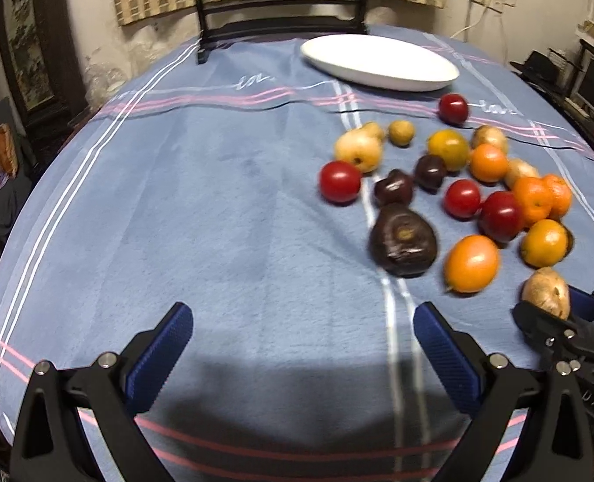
- Report the point-to-point distance between pixel (x=386, y=98) and pixel (x=403, y=279). Measure in m. Number only.
= 0.25
- In terms of distance to the camera, which is greater: pixel (x=477, y=27) or pixel (x=115, y=65)?
= pixel (x=115, y=65)
- how about pixel (x=386, y=98), is it farther than 0.5 m from the camera
Reply YES or NO.
= NO
- Guess how far pixel (x=279, y=256) is from the lens. Measure in m. Number only.
= 0.17
- distance from camera to pixel (x=204, y=288) in m? Number only.
= 0.16
- From where the camera sits, does pixel (x=403, y=279) lie nearer than pixel (x=77, y=229)? Reply YES or NO.
= YES
- Find the real distance, not the image one, between pixel (x=477, y=27) and pixel (x=77, y=229). Measure in m. Number only.
= 1.58
